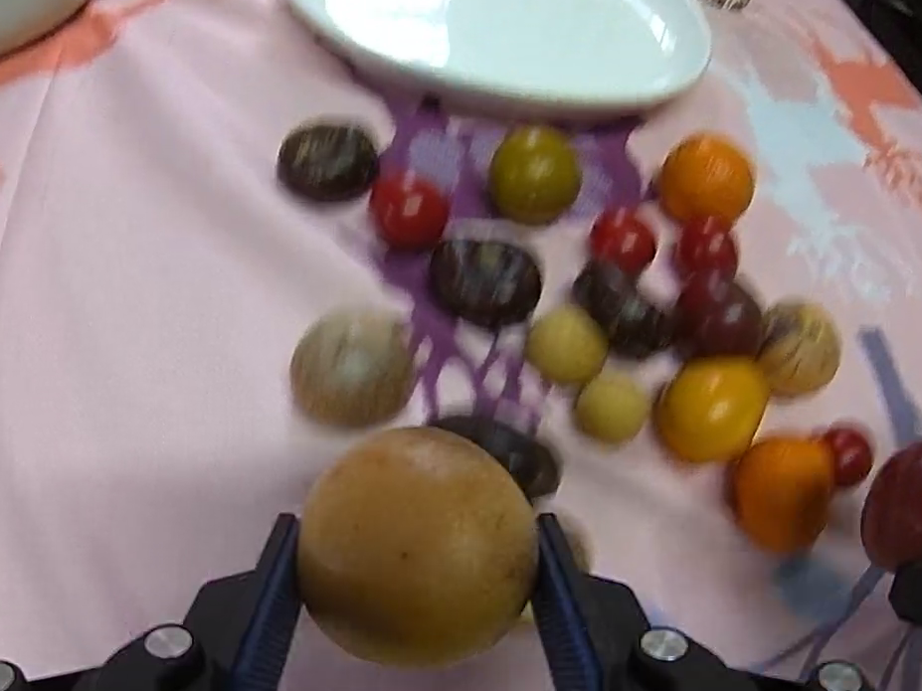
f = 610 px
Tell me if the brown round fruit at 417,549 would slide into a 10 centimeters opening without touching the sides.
Yep
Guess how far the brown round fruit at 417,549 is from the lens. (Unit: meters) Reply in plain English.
The estimated depth of the brown round fruit at 417,549 from the camera is 0.100 meters.
